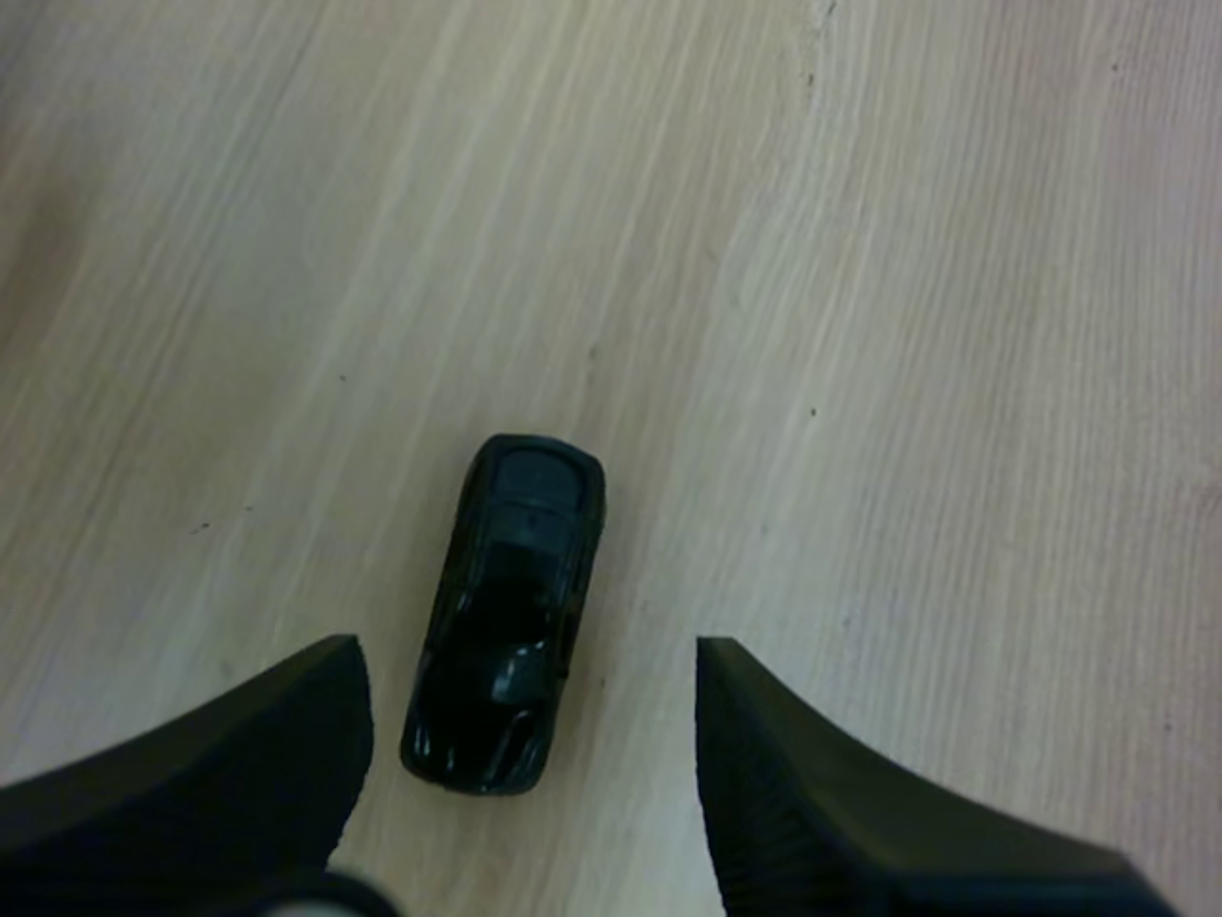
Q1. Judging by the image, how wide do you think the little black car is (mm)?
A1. 26 millimetres

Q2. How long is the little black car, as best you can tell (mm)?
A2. 66 millimetres

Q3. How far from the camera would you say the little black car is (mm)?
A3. 133 millimetres

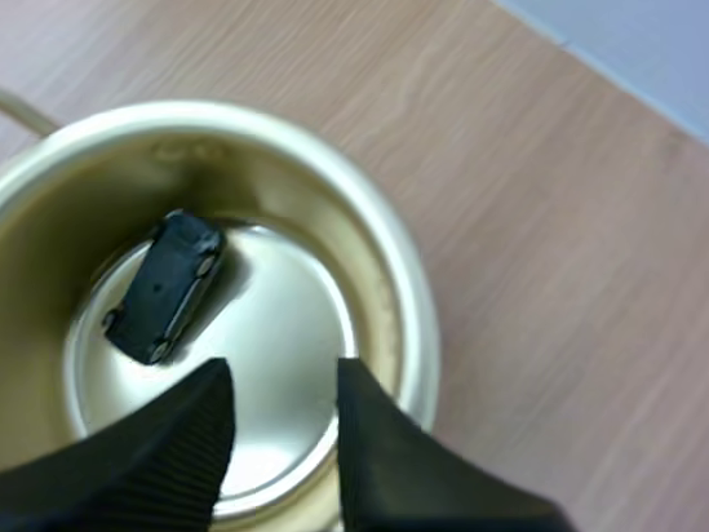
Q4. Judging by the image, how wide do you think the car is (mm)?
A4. 28 millimetres

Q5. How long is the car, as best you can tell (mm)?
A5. 62 millimetres

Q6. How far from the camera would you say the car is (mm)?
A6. 199 millimetres

